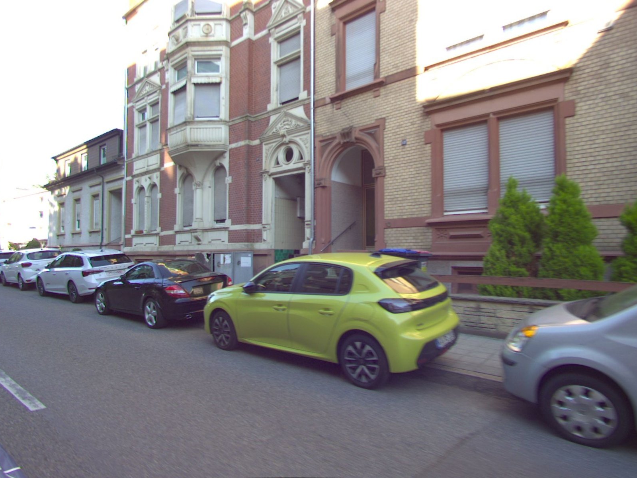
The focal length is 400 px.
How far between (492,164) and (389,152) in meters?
2.60

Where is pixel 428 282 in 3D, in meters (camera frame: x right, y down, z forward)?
(1.33, 0.51, 4.90)

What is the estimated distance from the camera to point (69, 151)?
2522cm

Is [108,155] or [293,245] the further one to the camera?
[108,155]

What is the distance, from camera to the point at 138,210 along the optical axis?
19423 millimetres

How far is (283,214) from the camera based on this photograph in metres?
14.0

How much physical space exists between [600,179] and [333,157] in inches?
256

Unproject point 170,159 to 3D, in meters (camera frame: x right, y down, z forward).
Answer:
(-6.14, -3.21, 16.07)

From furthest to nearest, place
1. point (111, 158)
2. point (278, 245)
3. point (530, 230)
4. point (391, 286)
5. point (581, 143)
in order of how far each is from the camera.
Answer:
1. point (111, 158)
2. point (278, 245)
3. point (581, 143)
4. point (530, 230)
5. point (391, 286)

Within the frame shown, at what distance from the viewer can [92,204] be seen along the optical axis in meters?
22.8

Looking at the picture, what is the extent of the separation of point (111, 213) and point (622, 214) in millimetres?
22083

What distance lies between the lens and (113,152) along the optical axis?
21.8 m

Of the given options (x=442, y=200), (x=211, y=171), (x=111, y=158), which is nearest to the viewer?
(x=442, y=200)

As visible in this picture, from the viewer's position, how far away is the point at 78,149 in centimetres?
2458

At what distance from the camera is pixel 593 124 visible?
26.0 feet

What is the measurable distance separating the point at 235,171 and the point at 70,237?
55.6ft

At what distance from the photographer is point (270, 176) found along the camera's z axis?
44.2ft

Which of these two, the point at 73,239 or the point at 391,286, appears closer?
the point at 391,286

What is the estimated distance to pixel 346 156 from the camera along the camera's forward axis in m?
13.0

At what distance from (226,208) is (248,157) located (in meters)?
2.00

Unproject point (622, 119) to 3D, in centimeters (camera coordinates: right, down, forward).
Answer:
(560, -214, 769)

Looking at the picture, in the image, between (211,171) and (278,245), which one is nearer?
(278,245)

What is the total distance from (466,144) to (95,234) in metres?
20.8
